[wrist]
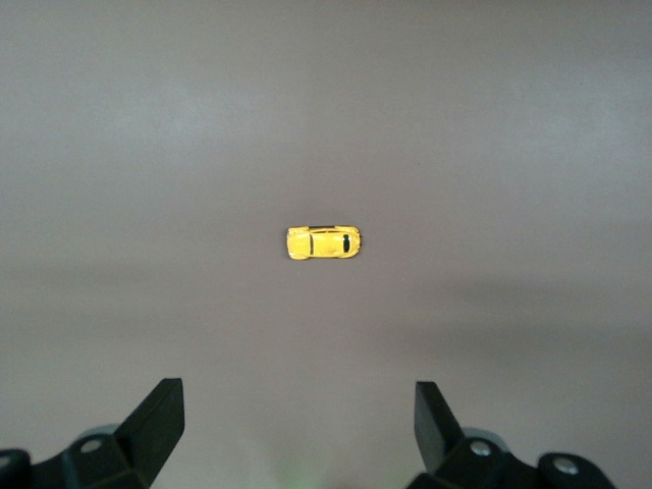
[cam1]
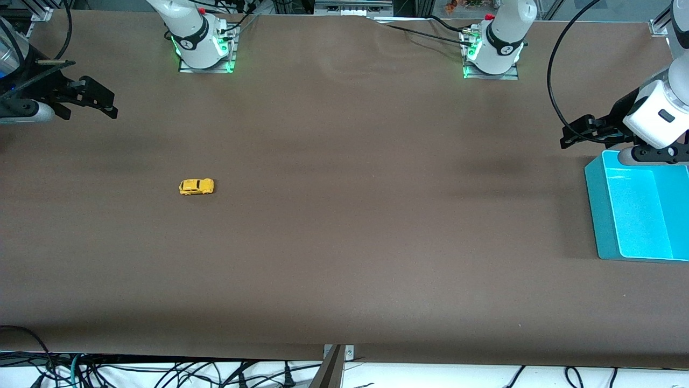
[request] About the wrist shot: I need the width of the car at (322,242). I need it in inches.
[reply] roughly 1.7 inches
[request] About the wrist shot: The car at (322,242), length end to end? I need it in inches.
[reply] roughly 4.2 inches
